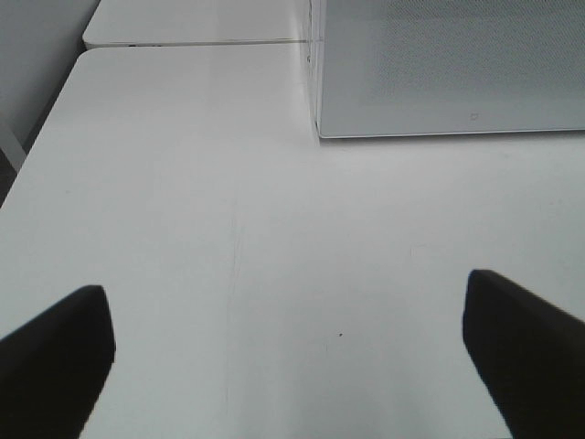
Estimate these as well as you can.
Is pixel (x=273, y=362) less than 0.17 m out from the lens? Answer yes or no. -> No
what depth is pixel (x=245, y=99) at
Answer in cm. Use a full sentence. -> The camera sees pixel (x=245, y=99) at a depth of 60.7 cm.
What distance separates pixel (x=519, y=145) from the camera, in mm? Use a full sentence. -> The range from the camera to pixel (x=519, y=145) is 532 mm.
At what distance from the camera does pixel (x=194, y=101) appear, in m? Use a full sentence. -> Pixel (x=194, y=101) sits 0.605 m from the camera.
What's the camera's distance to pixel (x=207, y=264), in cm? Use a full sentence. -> Along the camera's viewing axis, pixel (x=207, y=264) is 43.3 cm out.
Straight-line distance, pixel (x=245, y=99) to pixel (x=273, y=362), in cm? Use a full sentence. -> As the crow flies, pixel (x=245, y=99) to pixel (x=273, y=362) is 36.1 cm.
